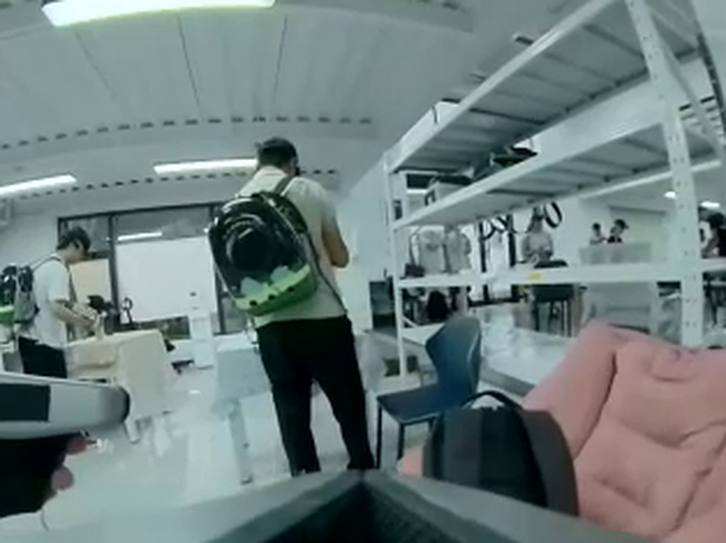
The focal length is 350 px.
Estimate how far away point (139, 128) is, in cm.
301.8
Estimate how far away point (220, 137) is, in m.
3.286
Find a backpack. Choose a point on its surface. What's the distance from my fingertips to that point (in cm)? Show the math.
Where the fingertips would meet: at (347, 458), depth ≈ 10.7 cm
Backpack: at (260, 239), depth ≈ 108.7 cm
Ahead = object depth - fingertip depth = 108.7 - 10.7 = 98.0 cm
Right of the fingertips ≈ -34.4 cm
Down from the fingertips ≈ -23.1 cm
Total distance = √(ahead² + right² + down²) = √(98.0² + (-34.4)² + (-23.1)²) = 106.4 cm
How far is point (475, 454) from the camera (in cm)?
59.3
